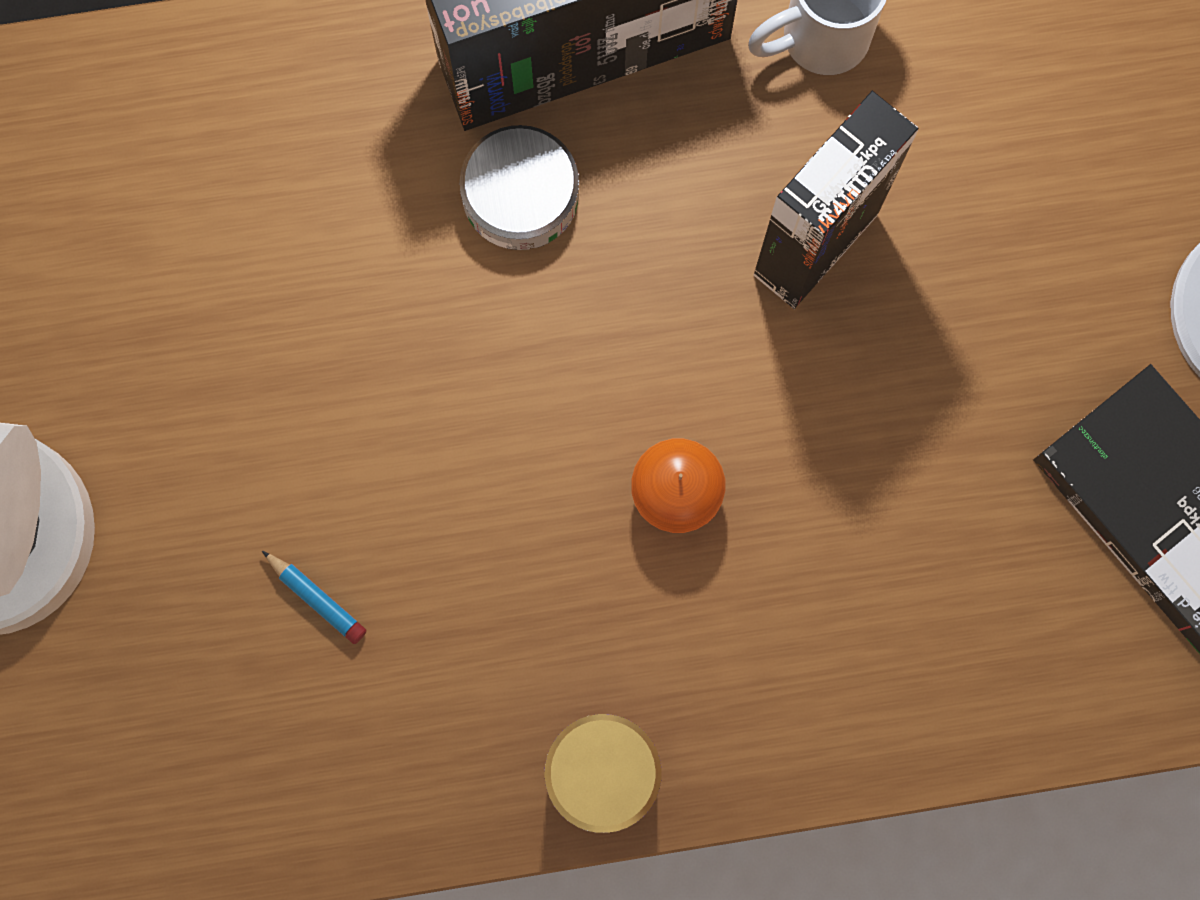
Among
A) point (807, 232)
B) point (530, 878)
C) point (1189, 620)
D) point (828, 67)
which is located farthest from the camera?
point (530, 878)

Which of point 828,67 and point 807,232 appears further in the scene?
point 828,67

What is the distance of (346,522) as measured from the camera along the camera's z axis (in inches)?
51.84

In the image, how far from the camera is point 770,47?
53.33 inches

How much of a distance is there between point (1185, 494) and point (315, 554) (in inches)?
23.89

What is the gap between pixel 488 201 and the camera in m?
1.325

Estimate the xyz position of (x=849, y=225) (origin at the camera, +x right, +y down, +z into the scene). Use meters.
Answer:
(0.167, -0.151, 1.253)

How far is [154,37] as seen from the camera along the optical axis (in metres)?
1.385

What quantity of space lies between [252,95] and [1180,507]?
0.728 meters

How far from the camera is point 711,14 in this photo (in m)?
1.326

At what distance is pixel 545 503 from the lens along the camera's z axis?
1.320 metres

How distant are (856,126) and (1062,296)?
0.838 ft

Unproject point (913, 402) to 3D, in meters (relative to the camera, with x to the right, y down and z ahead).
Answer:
(0.224, -0.034, 1.334)

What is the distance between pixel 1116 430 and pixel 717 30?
1.327 ft

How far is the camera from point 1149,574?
1.282 m

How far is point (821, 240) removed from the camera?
1183 millimetres

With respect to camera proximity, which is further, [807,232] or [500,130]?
[500,130]
